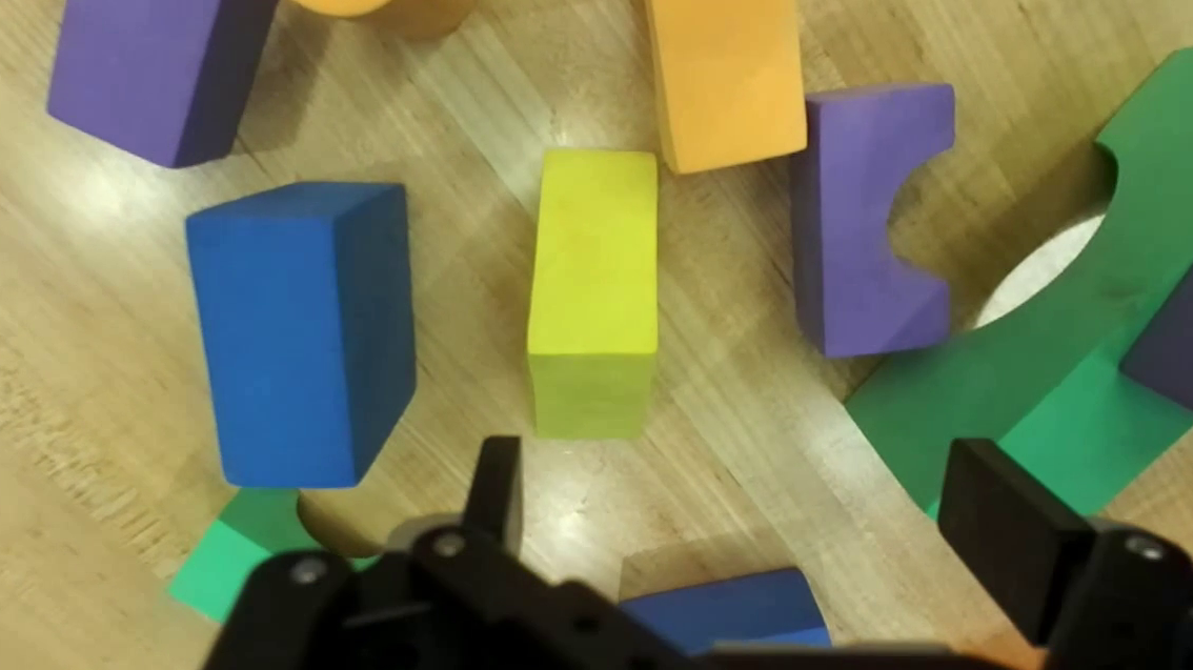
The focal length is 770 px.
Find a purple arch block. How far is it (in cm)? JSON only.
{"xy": [872, 306], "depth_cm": 23.0}
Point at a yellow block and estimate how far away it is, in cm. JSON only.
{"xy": [592, 301], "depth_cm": 22.9}
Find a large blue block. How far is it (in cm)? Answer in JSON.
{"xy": [298, 250], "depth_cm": 19.0}
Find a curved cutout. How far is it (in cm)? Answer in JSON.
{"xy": [1017, 385], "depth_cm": 21.0}
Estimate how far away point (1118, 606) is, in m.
0.094
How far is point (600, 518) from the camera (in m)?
0.302
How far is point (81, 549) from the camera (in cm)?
31.2
